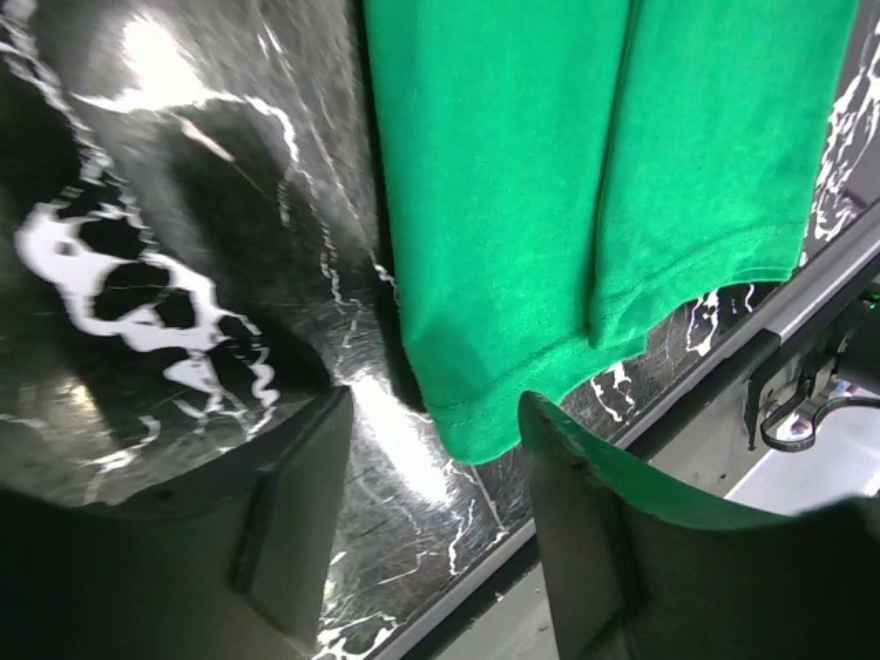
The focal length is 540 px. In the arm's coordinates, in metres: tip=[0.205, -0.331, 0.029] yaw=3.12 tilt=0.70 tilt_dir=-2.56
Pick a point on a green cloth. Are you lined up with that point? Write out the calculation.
Green cloth: pixel (602, 161)
Where the gripper would land if lowered vertically: (395, 370)
Gap right in the image ~ 0.071 m
Gap up in the image ~ 0.058 m
Image right, in the arm's axes = (cos(yaw), sin(yaw)) = (cos(3.12), sin(3.12)) = (-1.000, 0.022)
Image up, in the arm's axes = (-sin(yaw), cos(yaw)) = (-0.022, -1.000)
Move = gap right * image right + gap up * image up = 0.071 * (-1.000, 0.022) + 0.058 * (-0.022, -1.000) = (-0.072, -0.056) m
Target = tip + move = (0.205, -0.331) + (-0.072, -0.056) = (0.133, -0.387) m
Length of the move = sqrt((-0.072)**2 + (-0.056)**2) = 0.091 m
Lined up (within 0.02 m)? 0.091 >= 0.02, so no
